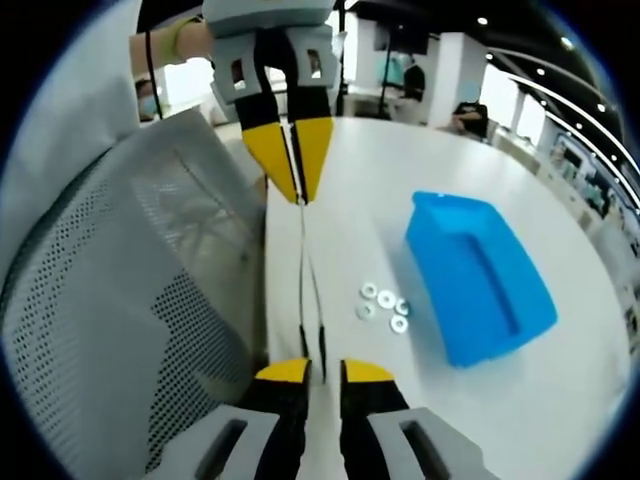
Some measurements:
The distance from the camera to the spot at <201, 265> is 18.2 cm.
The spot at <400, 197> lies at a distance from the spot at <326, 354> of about 23.7 cm.
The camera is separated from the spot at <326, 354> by 14.5 cm.
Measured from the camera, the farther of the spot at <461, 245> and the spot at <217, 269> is the spot at <461, 245>.
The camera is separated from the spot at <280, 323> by 16.0 cm.
